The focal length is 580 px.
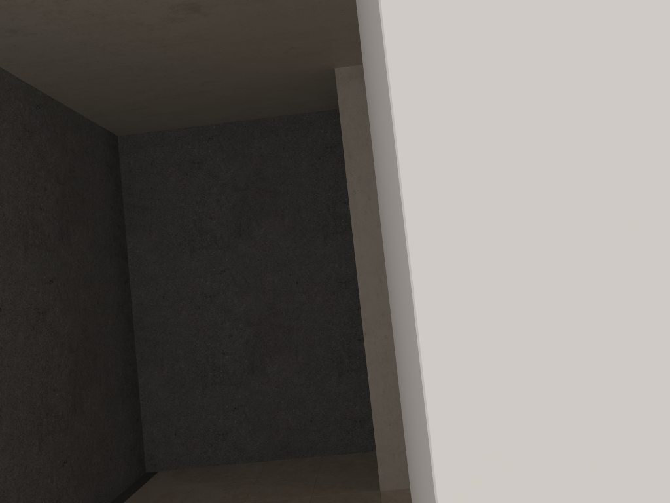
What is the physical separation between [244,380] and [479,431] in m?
3.96

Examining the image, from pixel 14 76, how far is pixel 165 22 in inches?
40.0

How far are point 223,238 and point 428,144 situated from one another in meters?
3.95

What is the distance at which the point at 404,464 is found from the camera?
334 centimetres

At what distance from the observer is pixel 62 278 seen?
11.1 ft

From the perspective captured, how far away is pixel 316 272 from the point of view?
13.9ft

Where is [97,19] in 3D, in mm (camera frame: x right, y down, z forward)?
(-1066, -1042, 2608)

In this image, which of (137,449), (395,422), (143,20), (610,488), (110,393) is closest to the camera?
(610,488)

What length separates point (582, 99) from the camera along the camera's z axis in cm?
44

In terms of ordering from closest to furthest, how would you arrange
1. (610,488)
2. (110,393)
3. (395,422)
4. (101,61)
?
(610,488), (101,61), (395,422), (110,393)

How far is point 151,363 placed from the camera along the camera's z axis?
14.0 feet

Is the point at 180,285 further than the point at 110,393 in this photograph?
Yes

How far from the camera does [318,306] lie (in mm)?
4222

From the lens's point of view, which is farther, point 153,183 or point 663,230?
point 153,183

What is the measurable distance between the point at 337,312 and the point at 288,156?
1.20 m

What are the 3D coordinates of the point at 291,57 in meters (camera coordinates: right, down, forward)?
(-0.24, -1.09, 3.26)

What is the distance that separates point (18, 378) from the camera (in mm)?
2861

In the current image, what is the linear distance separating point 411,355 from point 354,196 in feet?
9.68

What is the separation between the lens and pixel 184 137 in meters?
4.35

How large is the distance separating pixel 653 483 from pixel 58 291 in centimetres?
342

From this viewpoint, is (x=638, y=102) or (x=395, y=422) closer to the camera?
(x=638, y=102)

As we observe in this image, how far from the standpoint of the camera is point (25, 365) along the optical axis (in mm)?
2930

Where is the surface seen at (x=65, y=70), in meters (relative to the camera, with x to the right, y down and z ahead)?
(-1.45, -0.97, 3.11)
